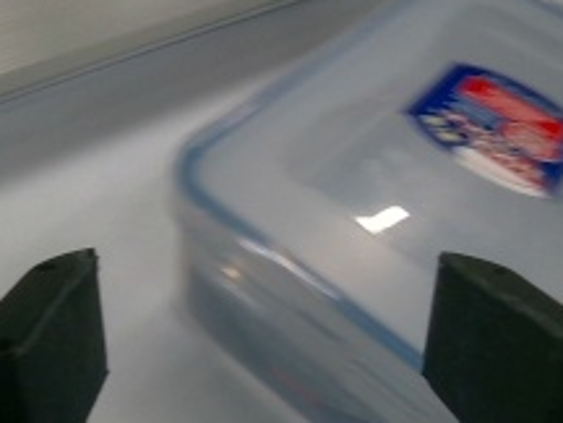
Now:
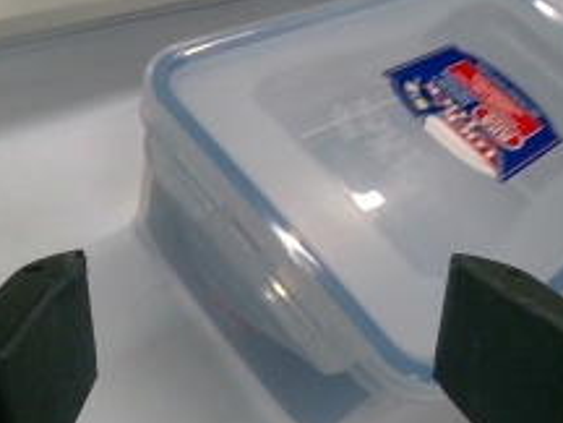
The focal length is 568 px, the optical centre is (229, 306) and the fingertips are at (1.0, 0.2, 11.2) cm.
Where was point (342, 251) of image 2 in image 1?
[372, 288]
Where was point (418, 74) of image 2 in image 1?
[430, 103]
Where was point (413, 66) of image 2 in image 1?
[426, 96]
